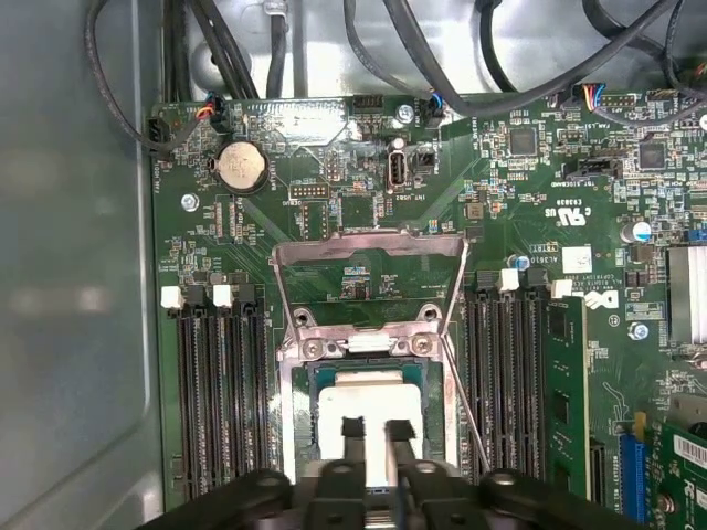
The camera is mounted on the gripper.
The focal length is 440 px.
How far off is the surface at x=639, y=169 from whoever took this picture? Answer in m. Approximately 0.194 m.
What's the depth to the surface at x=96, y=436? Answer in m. Approximately 0.146 m.
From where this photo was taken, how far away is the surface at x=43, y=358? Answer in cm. It's 12.2 cm away.
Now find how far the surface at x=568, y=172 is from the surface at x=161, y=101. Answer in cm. I get 18.7 cm.
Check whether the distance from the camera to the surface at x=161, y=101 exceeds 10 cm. Yes.
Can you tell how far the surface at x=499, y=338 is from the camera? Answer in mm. It's roughly 190 mm from the lens.
